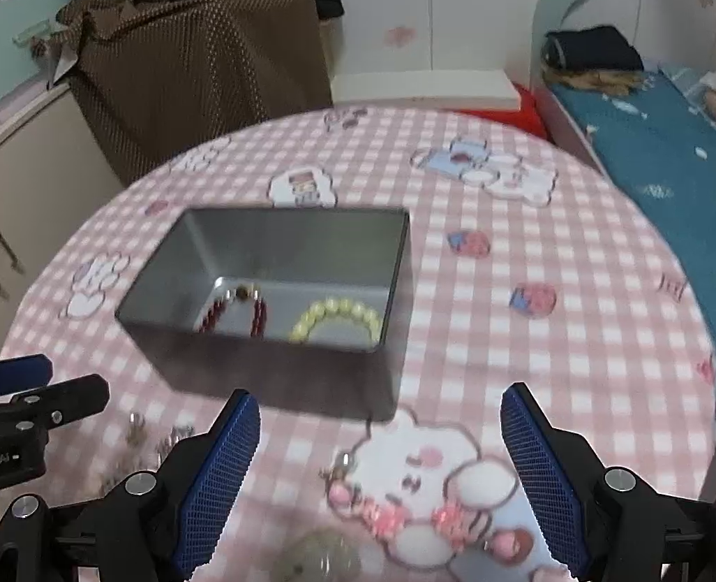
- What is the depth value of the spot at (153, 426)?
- 23.1 cm.
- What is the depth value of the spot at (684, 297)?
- 24.3 cm.
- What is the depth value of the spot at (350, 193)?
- 36.7 cm.
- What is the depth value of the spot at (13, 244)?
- 68.4 cm.
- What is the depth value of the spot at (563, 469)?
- 7.7 cm.
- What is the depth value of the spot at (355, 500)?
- 19.1 cm.
